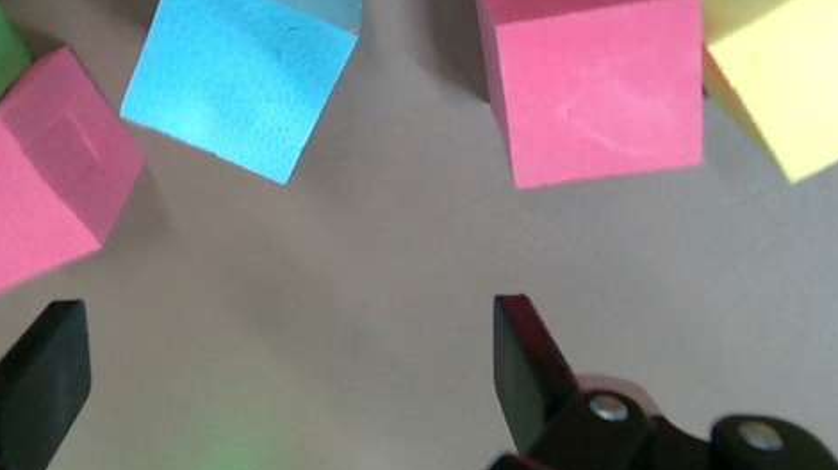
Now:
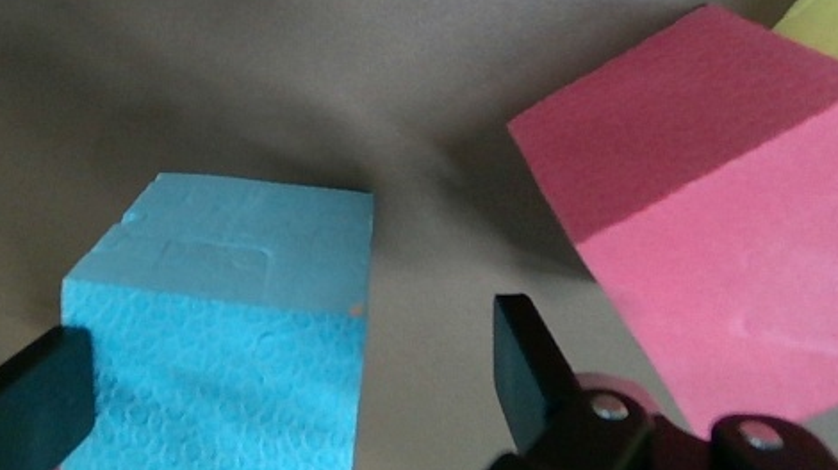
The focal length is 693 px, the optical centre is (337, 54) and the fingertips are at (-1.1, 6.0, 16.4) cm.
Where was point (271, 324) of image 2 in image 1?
[298, 23]
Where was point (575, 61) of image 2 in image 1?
out of view
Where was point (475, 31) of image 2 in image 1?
out of view
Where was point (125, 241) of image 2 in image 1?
out of view
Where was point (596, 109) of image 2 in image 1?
out of view
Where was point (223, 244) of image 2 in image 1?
out of view
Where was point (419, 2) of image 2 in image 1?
out of view
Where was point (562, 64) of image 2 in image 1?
out of view
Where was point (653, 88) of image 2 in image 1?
out of view
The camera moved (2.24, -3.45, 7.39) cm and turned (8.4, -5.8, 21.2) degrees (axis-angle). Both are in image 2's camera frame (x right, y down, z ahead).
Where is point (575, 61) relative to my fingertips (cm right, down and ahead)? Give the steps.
Same point in image 1: out of view, so can't triangulate
Depth: about 17.7 cm
Right of the camera = (x - centre x) * depth / focal length = (575 - 337) * 17.7 / 693 = 6.1 cm
Down from the camera = (y - centre y) * depth / focal length = (61 - 54) * 17.7 / 693 = 0.2 cm
Offset = (right, down, depth) - fingertips = (6.1, 0.2, 17.7) - (-1.1, 6.0, 16.4) = (7.2, -5.8, 1.3) cm
Between the fingers? no
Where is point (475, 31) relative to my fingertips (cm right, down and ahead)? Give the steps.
Same point in image 1: out of view, so can't triangulate
Depth: about 17.6 cm
Right of the camera = (x - centre x) * depth / focal length = (475 - 337) * 17.6 / 693 = 3.5 cm
Down from the camera = (y - centre y) * depth / focal length = (31 - 54) * 17.6 / 693 = -0.6 cm
Offset = (right, down, depth) - fingertips = (3.5, -0.6, 17.6) - (-1.1, 6.0, 16.4) = (4.6, -6.6, 1.2) cm
Between the fingers? no
